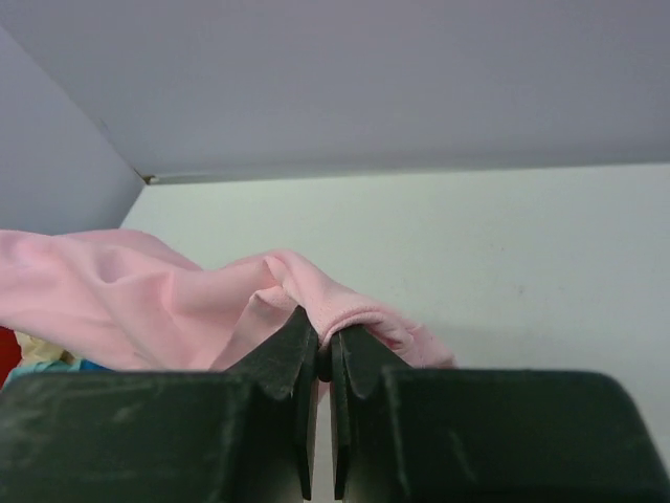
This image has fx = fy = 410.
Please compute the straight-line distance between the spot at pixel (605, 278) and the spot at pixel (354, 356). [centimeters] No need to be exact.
61 centimeters

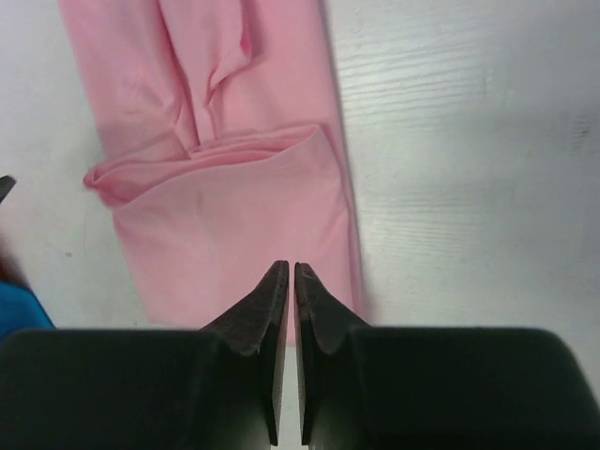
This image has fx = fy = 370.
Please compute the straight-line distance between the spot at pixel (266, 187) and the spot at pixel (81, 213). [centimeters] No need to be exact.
23 centimeters

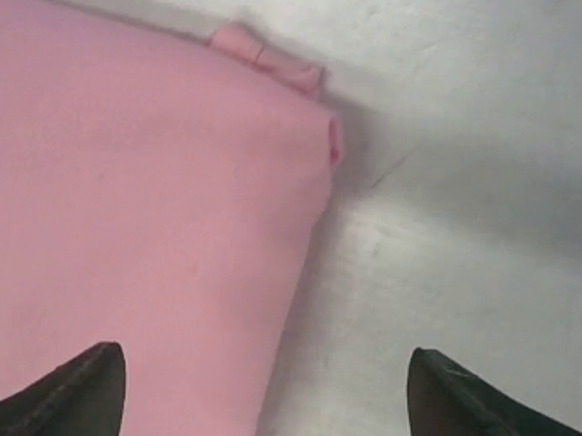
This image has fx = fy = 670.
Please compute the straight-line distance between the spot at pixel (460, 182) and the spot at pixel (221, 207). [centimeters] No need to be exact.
7 centimeters

